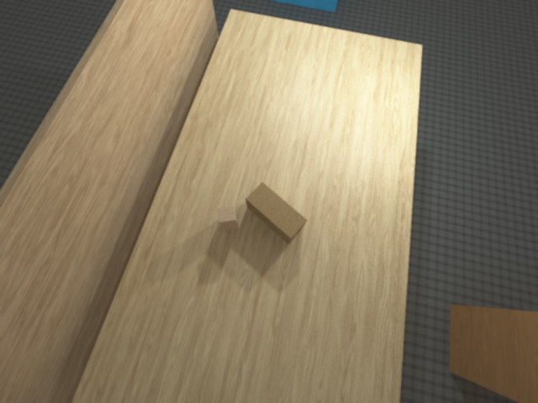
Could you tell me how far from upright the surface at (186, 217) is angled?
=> approximately 90 degrees
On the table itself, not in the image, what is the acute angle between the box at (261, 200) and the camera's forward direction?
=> approximately 51 degrees
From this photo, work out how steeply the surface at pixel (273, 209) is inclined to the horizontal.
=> approximately 0 degrees
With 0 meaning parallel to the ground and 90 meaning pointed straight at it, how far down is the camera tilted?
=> approximately 71 degrees
